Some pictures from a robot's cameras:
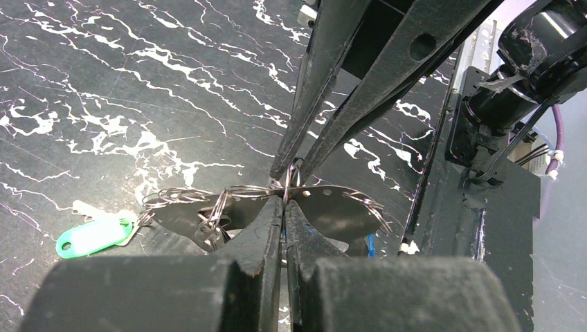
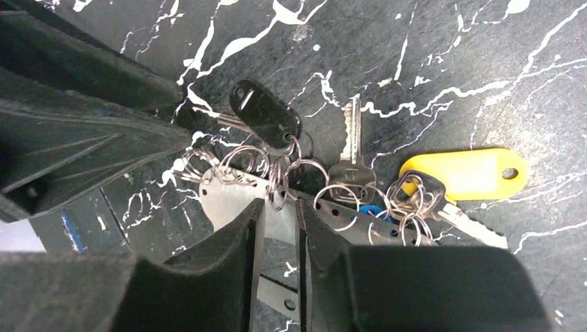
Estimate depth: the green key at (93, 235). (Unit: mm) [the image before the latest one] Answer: It's about 214 mm away.
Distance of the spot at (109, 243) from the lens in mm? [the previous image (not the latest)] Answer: It's about 213 mm away.
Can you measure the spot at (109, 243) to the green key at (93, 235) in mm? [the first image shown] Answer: Around 13 mm, point to point.
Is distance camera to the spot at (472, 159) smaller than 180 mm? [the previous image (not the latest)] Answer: no
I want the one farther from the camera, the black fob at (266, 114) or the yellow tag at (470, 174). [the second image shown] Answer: the black fob
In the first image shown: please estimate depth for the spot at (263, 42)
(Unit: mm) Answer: Depth: 373 mm.
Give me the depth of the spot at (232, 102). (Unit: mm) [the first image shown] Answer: It's 310 mm away.
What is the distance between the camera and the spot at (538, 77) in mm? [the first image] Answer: It's roughly 286 mm from the lens.
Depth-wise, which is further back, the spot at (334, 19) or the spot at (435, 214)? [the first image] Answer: The spot at (435, 214) lies farther out.
